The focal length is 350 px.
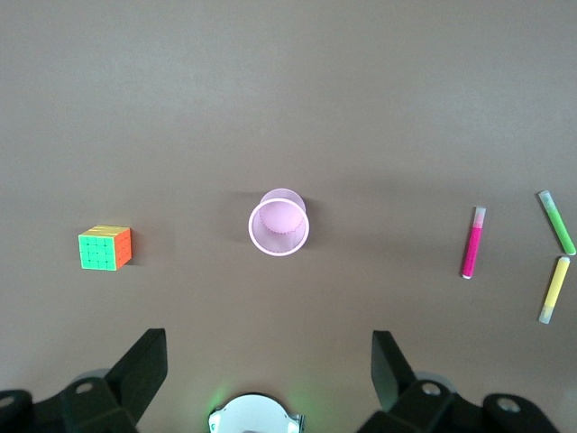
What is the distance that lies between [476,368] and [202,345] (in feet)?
1.797

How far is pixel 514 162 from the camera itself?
585mm

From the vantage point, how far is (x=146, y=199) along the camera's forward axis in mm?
618

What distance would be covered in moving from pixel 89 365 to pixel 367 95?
750 mm

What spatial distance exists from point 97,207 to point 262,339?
0.393m

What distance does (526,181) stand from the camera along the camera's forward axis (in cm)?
59.3

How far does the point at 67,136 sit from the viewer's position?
592mm

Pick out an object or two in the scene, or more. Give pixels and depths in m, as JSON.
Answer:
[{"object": "pink marker", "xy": [472, 242], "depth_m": 0.617}, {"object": "pink cup", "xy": [279, 223], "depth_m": 0.614}]

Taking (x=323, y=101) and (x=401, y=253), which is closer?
(x=323, y=101)

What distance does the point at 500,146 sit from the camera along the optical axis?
1.900 feet

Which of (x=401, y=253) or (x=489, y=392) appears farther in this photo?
(x=489, y=392)

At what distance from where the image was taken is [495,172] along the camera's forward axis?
0.591m

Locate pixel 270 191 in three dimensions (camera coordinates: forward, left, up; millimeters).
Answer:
(607, 37, 50)

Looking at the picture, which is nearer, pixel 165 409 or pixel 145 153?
pixel 145 153

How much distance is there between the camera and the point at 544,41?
53.6 centimetres

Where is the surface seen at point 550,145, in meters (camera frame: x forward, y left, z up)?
(0.577, -0.432, 0.124)

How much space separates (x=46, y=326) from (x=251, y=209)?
48.2 centimetres

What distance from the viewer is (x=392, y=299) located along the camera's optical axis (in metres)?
0.657
